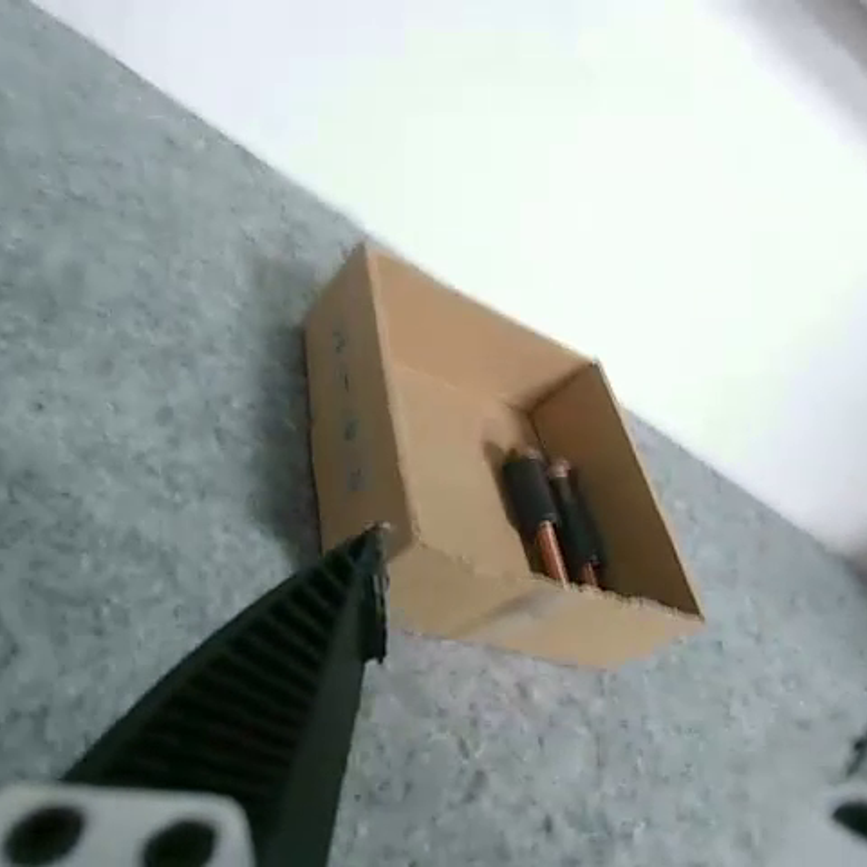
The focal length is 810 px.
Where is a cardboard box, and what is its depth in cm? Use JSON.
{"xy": [427, 383], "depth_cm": 39.8}
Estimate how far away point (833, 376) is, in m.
0.514
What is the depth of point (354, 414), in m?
0.298
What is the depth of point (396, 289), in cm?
36.1
